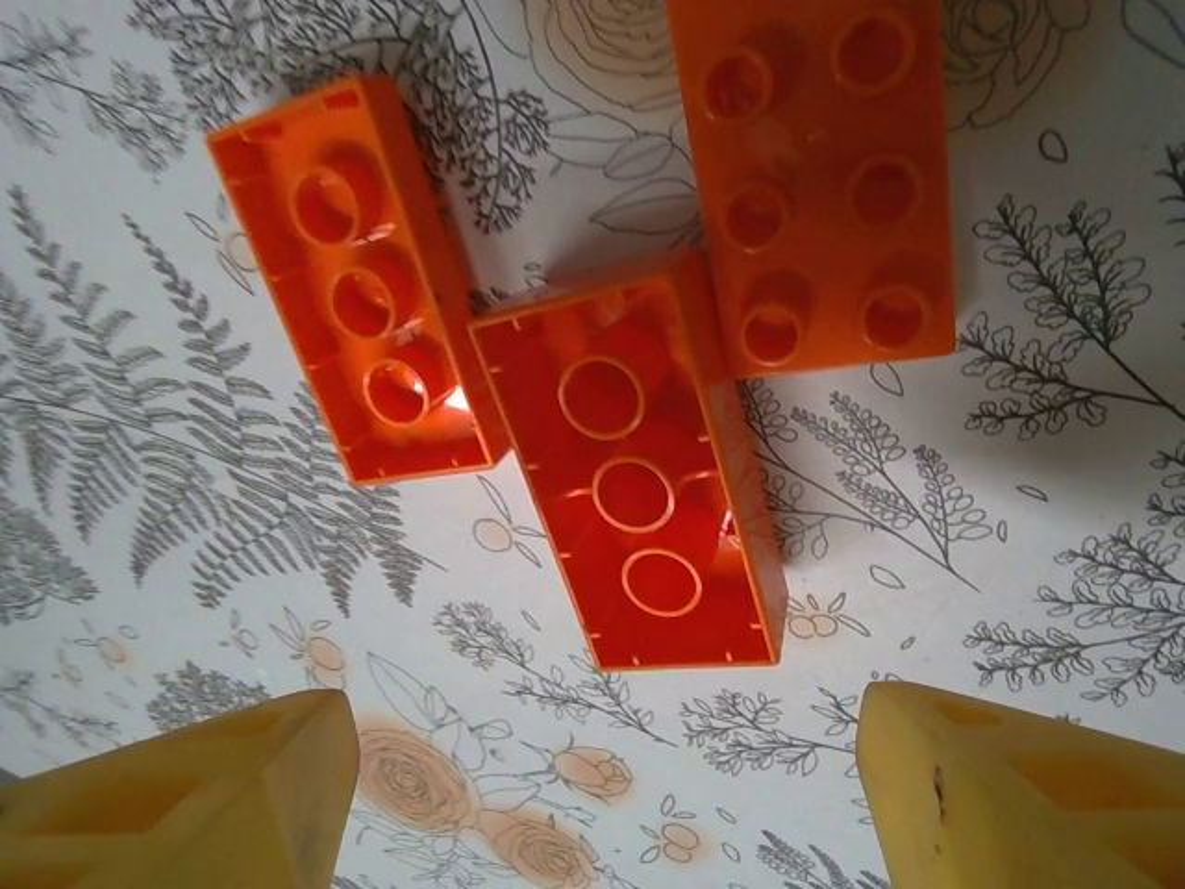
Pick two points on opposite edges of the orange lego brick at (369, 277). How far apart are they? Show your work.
Actual size ~ 6.3 cm
Endpoints: (295, 99), (450, 471)
Size in pixels = sqrt((450 - 295)**2 + (471 - 99)**2) = 403 px
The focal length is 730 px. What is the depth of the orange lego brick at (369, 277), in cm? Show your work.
Depth = focal length * actual size / size in pixels = 730 * 6.3 / 403 = 11.4 cm
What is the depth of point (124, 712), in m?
0.225
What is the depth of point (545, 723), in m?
0.168
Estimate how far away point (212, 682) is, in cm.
20.3
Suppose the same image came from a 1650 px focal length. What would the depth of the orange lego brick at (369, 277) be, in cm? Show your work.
Depth = focal length * actual size / size in pixels = 1650 * 6.3 / 403 = 25.8 cm
